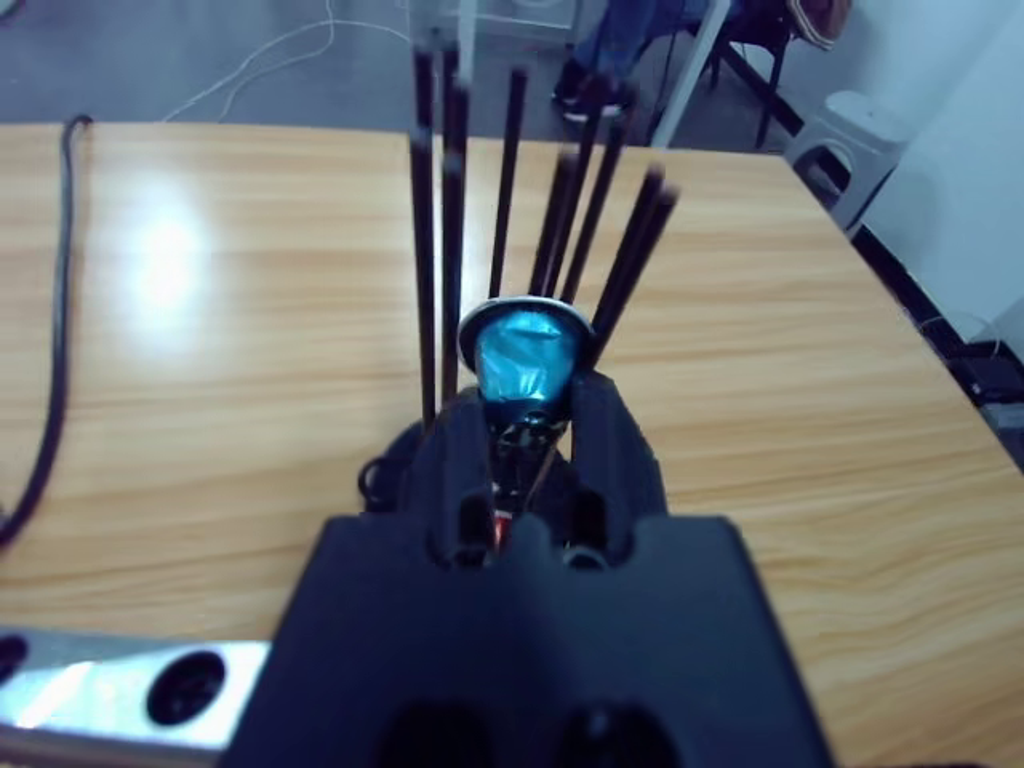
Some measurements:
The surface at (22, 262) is 0.0 cm above the table.
